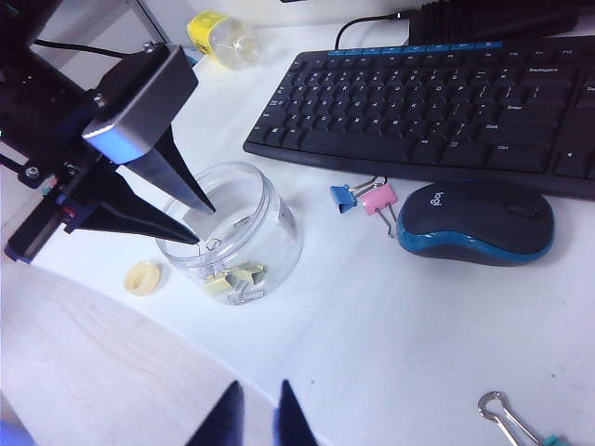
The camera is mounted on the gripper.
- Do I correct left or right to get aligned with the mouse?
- Right.
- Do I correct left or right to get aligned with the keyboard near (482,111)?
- Right.
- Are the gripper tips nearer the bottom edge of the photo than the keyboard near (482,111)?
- Yes.
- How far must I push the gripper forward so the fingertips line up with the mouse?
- 164 millimeters.
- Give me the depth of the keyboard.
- 329 millimeters.
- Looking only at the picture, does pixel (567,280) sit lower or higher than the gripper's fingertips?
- Higher.
